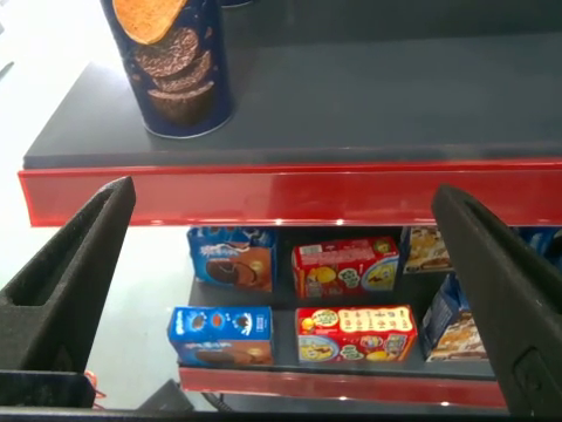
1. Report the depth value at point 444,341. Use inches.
Maybe 19.3 in.
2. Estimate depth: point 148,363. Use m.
Point 148,363 sits about 1.053 m away.
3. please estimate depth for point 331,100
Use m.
0.266 m.
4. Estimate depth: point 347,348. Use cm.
The depth is 50.7 cm.
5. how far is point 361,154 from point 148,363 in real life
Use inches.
About 40.8 in apart.
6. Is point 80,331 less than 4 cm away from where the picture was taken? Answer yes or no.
No
